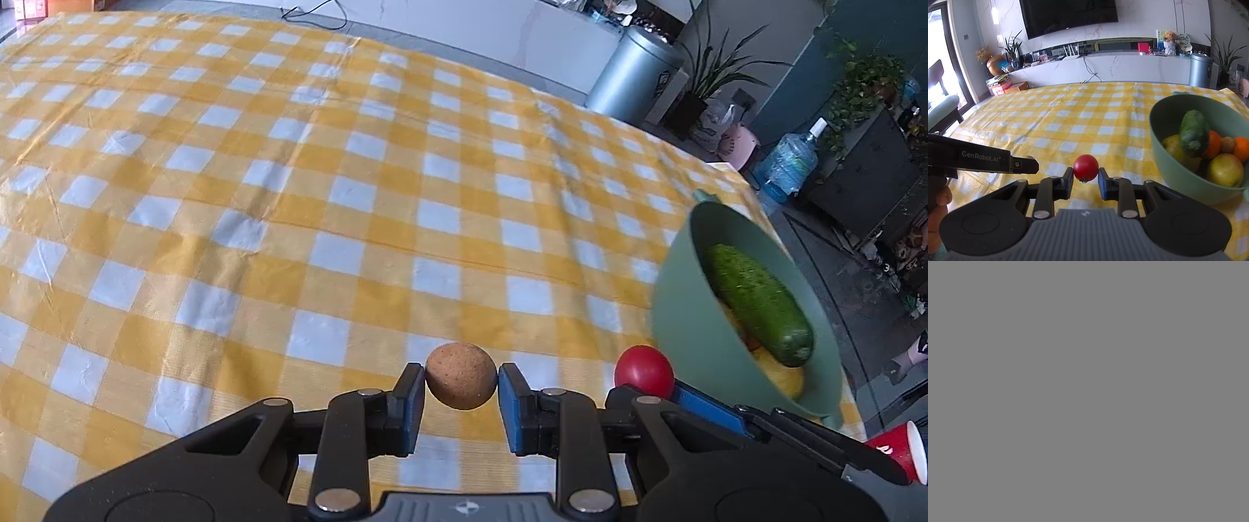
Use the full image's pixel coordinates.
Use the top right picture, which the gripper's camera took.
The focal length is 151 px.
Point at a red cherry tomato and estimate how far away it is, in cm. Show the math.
Position in the image: (1085, 166)
Edges: (1079, 156), (1091, 180)
Apparent size = √((1091 - 1079)² + (180 - 156)²) = 27 px
True size ≈ 2.7 cm
Depth = focal length × true size / apparent size = 151 × 2.7 / 27 = 15.1 cm
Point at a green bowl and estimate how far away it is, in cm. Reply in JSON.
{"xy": [1165, 160], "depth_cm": 14.6}
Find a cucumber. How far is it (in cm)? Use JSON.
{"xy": [1193, 133], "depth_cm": 10.5}
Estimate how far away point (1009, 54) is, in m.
1.864
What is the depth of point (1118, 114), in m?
0.353
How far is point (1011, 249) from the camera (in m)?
0.034
